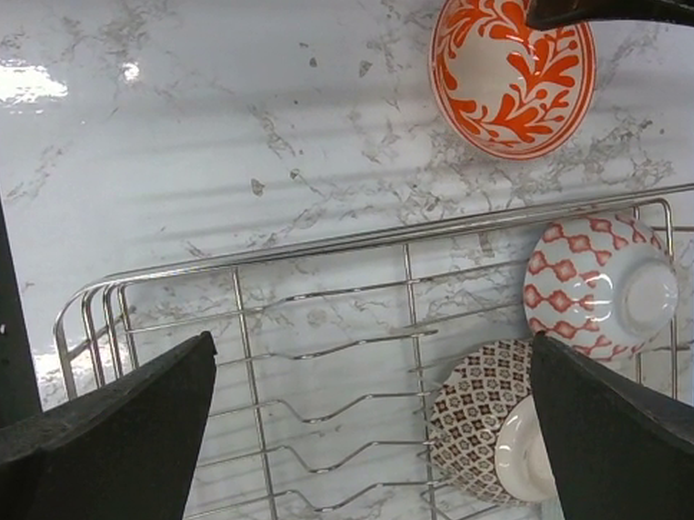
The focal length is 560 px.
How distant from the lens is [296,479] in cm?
38.1

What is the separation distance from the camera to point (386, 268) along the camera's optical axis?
0.385m

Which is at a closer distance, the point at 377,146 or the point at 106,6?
the point at 106,6

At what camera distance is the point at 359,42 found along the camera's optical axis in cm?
36.3

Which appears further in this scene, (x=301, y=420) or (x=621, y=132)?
(x=621, y=132)

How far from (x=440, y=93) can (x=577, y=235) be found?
13.4 cm

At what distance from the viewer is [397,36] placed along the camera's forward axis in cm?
37.1

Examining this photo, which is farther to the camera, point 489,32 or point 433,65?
point 489,32

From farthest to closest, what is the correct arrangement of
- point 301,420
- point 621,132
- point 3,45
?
point 621,132, point 301,420, point 3,45

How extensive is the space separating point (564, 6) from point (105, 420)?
1.030 feet

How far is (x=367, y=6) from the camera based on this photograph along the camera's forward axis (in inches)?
14.29

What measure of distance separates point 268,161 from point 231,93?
0.148 feet

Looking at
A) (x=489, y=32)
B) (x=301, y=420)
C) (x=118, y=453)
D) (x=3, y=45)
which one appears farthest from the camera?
(x=301, y=420)

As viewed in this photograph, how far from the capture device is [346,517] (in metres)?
0.396

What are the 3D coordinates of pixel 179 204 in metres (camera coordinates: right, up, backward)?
(-0.100, 0.033, -0.342)

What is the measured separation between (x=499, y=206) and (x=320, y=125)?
0.474 feet

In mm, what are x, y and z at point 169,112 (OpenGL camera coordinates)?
(-103, 86, -335)

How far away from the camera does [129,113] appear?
1.080ft

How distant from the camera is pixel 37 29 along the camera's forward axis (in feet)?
1.023

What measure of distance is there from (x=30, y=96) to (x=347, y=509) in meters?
0.328

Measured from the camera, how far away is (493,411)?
0.340 metres

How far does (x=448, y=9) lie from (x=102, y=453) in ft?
0.991

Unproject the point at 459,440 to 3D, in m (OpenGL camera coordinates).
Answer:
(0.072, -0.115, -0.350)
